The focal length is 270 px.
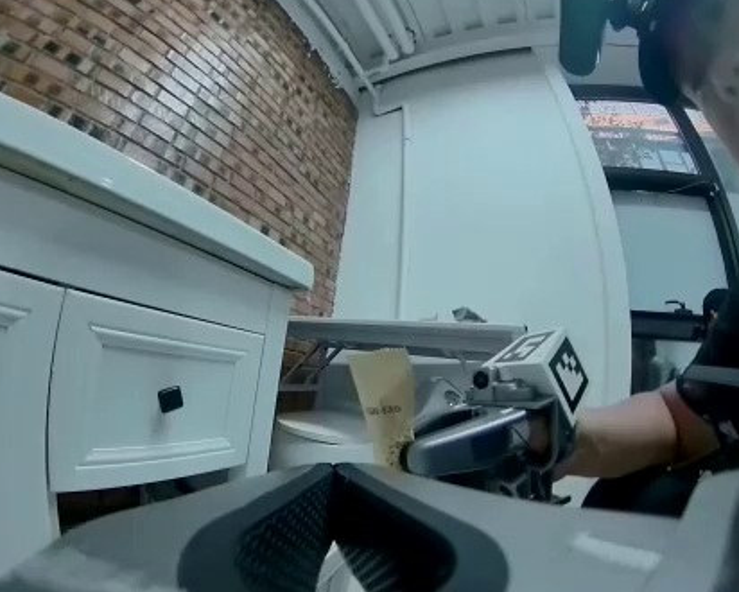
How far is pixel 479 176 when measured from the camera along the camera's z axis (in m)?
1.246

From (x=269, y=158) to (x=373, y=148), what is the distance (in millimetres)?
771

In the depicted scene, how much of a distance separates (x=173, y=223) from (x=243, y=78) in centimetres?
101.5

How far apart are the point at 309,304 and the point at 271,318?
2.493ft

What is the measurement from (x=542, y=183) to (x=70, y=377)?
156.1 centimetres

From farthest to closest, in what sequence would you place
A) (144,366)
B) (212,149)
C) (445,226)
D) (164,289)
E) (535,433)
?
(445,226), (212,149), (164,289), (144,366), (535,433)

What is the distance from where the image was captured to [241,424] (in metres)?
0.358

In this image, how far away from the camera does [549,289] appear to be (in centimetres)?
100.7

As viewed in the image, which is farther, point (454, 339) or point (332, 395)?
point (332, 395)

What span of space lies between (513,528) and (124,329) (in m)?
0.348

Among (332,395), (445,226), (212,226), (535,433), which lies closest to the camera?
(535,433)

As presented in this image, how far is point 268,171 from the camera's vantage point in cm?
97.5

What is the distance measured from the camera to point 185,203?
0.864 feet

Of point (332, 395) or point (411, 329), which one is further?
point (332, 395)

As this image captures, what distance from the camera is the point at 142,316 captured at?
24.0cm

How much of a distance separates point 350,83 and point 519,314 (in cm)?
173.7

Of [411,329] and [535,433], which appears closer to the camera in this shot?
[535,433]

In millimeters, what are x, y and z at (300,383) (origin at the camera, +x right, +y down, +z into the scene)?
(-276, 356, 1038)

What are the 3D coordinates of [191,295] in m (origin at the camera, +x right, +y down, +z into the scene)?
(-0.228, -0.005, 0.301)

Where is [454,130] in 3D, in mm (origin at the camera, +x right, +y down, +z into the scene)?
(481, -897, 1372)

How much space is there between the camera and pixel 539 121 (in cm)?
121.3

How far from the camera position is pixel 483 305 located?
3.566 feet

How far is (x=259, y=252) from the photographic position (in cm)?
36.9
